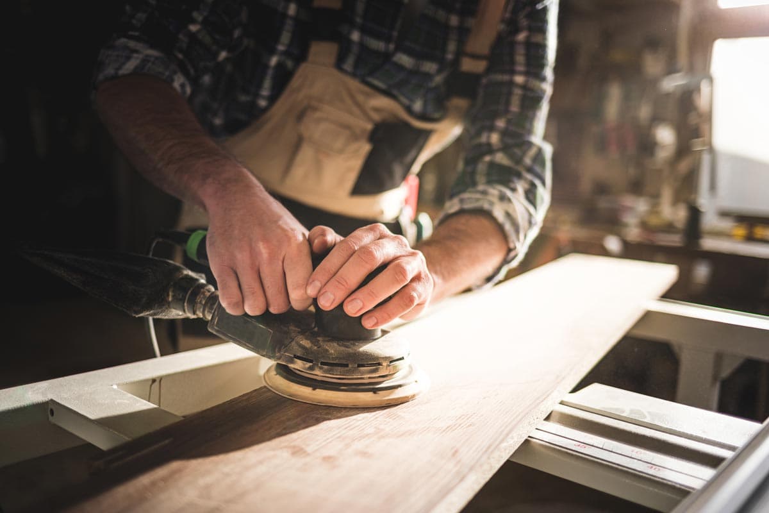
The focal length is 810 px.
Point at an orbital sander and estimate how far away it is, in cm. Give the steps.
Pixel: (280, 338)
Opposite edges: (24, 249), (421, 390)
Apparent span = √((421 - 24)² + (390 - 249)²) = 421 px
Physical span ≈ 39.8 cm
Distance = focal length × physical span / apparent span = 810 × 39.8 / 421 = 76.6 cm
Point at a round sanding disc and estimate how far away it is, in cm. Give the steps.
Pixel: (347, 390)
Opposite edges: (266, 386), (425, 389)
Apparent span = √((425 - 266)² + (389 - 386)²) = 159 px
Physical span ≈ 14.6 cm
Distance = focal length × physical span / apparent span = 810 × 14.6 / 159 = 74.4 cm
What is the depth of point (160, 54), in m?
0.933
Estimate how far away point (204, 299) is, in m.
0.781
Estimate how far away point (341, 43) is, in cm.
109.8
